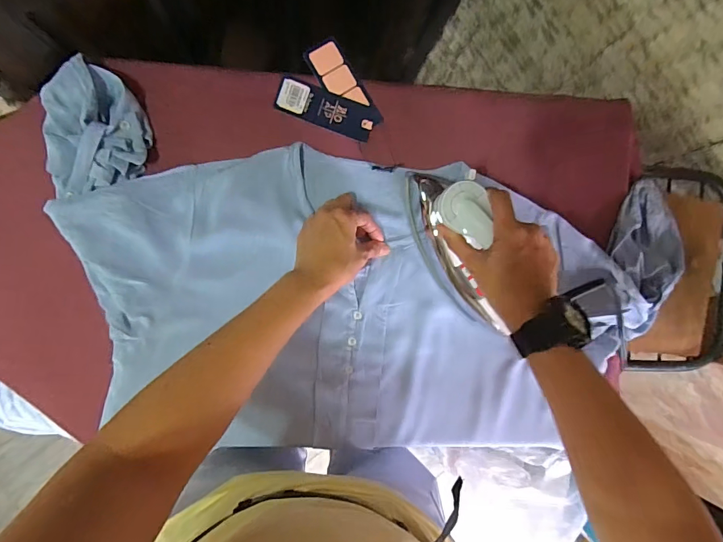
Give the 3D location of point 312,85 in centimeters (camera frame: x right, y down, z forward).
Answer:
(-5.9, -22.6, 51.1)

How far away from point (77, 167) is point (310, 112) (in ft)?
0.88

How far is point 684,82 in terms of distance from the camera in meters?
0.56

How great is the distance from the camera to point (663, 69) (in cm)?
57.5

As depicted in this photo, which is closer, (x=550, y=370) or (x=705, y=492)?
(x=550, y=370)

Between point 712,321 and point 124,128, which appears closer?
point 124,128

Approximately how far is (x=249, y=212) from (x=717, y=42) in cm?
60.4

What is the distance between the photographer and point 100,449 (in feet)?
0.93

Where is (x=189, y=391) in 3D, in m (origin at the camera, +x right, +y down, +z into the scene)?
(-0.136, 0.095, 0.333)

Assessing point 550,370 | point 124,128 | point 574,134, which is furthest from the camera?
point 574,134

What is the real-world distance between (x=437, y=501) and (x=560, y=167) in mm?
490

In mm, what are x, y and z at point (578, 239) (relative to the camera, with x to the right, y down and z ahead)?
(281, -41, 535)

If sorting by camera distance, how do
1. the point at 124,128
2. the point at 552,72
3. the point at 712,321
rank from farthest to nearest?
the point at 552,72 → the point at 712,321 → the point at 124,128

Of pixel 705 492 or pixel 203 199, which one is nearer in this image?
pixel 203 199

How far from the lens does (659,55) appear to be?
0.57m

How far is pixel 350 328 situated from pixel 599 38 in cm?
58.0

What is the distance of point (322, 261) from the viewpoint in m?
0.43

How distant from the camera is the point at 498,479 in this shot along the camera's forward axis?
957 millimetres

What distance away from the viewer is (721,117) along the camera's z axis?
0.55m

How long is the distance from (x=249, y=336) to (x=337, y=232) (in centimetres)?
14.2

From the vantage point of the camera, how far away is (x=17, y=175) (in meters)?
0.48

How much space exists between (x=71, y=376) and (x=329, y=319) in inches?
12.33

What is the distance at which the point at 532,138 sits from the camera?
547mm
